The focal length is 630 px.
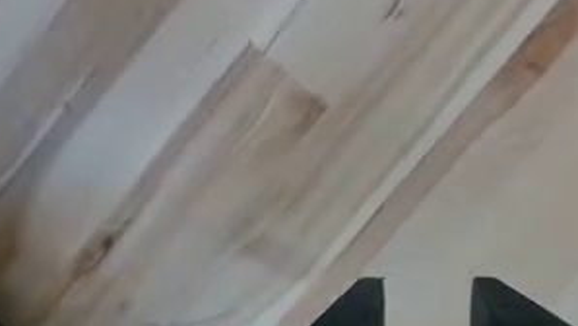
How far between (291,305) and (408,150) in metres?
0.086

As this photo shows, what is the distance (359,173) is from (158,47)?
10.0cm

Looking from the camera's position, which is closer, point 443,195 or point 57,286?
point 443,195

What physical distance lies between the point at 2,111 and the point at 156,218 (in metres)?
0.078

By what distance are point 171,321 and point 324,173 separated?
0.096 metres

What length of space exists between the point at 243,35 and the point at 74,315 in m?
0.144

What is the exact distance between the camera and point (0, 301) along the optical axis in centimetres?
29.4

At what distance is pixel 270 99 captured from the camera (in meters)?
0.273

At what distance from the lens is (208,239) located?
11.09 inches

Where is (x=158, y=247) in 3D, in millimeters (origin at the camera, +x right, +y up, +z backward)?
(-56, -37, -284)

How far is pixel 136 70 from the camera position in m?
0.278

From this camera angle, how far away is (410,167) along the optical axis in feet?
0.883

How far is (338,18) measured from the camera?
0.267 metres

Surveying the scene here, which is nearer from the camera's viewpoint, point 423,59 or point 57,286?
point 423,59

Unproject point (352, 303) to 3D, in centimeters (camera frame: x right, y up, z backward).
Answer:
(0.9, -2.1, -9.1)

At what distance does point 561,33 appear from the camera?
257 millimetres

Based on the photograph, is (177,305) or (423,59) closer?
(423,59)

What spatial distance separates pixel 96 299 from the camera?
0.290 meters

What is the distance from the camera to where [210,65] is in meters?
0.275

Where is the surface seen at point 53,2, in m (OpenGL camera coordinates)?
(-0.096, 0.066, -0.280)

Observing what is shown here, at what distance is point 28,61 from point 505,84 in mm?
202
